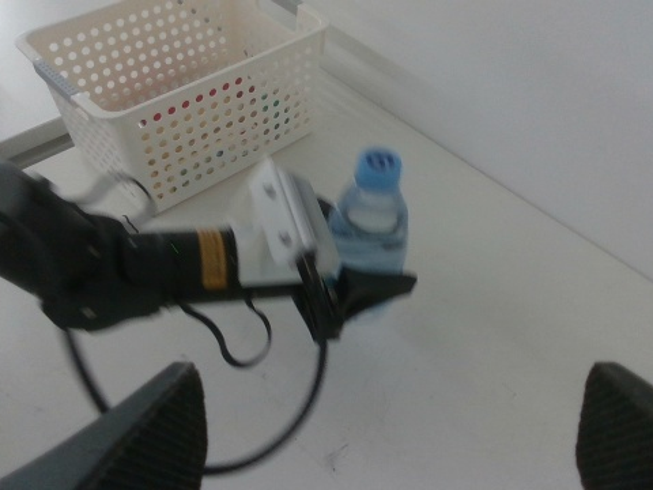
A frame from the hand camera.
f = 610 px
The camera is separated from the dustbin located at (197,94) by 58.1 centimetres.
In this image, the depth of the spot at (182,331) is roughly 56.1 centimetres.
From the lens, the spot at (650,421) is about 9.0 centimetres away.
